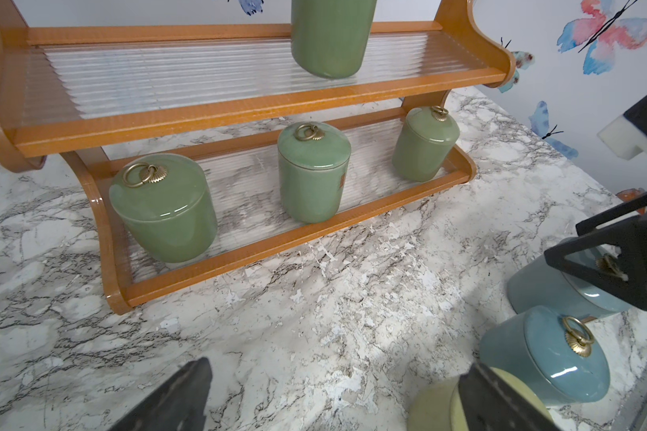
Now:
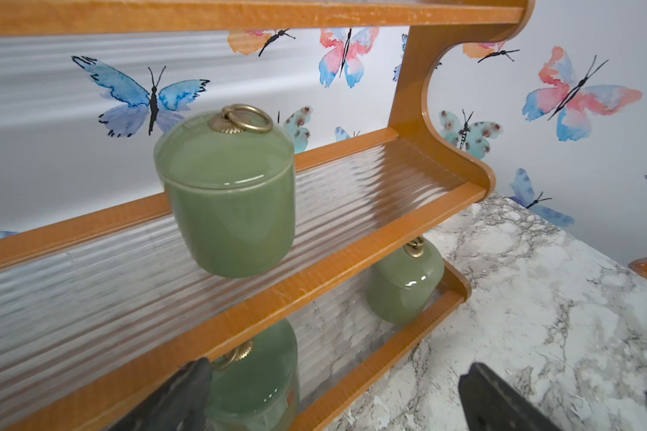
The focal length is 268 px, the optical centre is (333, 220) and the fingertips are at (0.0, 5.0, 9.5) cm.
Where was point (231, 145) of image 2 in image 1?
out of view
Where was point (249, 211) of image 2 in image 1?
[342, 10]
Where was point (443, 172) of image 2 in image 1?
[473, 61]
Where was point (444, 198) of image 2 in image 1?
[471, 72]
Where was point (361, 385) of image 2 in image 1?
[382, 206]
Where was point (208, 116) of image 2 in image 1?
out of view
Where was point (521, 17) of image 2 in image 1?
out of view
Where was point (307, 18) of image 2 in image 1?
out of view
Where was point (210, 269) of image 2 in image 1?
[299, 60]
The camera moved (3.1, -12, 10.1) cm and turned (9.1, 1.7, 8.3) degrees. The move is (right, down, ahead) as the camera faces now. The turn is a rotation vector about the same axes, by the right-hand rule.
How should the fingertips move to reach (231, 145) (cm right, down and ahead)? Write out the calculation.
In image 1: out of view, so can't triangulate
Depth ≈ 14.0 cm
Right of the camera ≈ -5.3 cm
Down from the camera ≈ -3.7 cm
From the fingertips = (right, down, depth) - fingertips = (-5.3, -3.7, 14.0) - (0.0, 5.0, 9.5) = (-5.3, -8.7, 4.5) cm
Between the fingers? no
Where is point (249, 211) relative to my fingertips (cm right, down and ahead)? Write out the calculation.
In image 1: (342, 10)
Lens distortion: small, but non-square pixels can throw off triangulation
Depth ≈ 14.3 cm
Right of the camera = (x - centre x) * depth / focal length = (249 - 333) * 14.3 / 268 = -4.5 cm
Down from the camera = (y - centre y) * depth / focal length = (211 - 220) * 14.3 / 268 = -0.5 cm
From the fingertips = (right, down, depth) - fingertips = (-4.5, -0.5, 14.3) - (0.0, 5.0, 9.5) = (-4.5, -5.5, 4.8) cm
Between the fingers? no
